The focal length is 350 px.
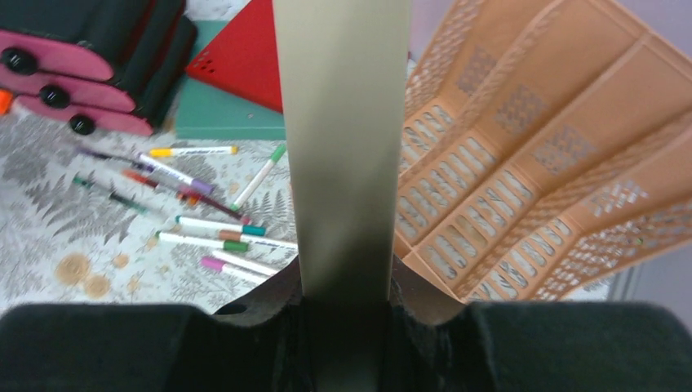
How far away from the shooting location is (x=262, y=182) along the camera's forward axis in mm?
523

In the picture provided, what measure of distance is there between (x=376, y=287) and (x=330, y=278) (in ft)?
0.04

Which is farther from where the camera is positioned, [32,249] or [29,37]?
[32,249]

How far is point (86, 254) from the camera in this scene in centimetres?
46.1

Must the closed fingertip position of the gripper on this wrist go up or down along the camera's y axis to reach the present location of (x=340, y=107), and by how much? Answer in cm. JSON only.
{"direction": "up", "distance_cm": 3.6}

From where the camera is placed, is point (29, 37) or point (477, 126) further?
point (477, 126)

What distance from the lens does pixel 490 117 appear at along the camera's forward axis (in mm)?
541

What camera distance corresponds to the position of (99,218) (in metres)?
0.48

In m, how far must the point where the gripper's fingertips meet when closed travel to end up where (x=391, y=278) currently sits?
0.06

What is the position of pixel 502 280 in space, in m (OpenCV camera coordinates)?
(0.221, 0.116, 0.508)

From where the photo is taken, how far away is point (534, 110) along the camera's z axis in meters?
0.48

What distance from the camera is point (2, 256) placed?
0.45m

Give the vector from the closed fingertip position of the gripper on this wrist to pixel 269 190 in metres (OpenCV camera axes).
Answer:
(-0.116, -0.032, 0.371)

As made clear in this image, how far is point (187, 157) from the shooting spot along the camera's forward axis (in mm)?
524

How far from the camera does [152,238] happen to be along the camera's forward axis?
0.48 m

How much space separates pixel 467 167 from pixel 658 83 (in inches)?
10.10

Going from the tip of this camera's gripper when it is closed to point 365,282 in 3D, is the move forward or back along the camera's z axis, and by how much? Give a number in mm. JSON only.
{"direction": "back", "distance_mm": 60}

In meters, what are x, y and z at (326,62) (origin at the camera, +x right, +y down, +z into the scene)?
(-0.004, -0.025, 0.064)

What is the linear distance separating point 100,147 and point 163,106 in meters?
0.11

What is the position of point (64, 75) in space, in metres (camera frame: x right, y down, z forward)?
(-0.337, -0.147, 0.413)

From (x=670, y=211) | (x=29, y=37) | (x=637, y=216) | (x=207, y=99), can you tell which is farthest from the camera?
(x=207, y=99)

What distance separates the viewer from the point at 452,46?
466mm

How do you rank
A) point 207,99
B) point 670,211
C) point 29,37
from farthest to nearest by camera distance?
point 207,99 > point 670,211 > point 29,37

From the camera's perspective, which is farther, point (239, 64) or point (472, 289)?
point (239, 64)

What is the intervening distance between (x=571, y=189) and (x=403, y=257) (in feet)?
0.86

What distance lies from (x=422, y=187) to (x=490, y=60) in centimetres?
20.0

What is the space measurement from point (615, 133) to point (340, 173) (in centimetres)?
47.1
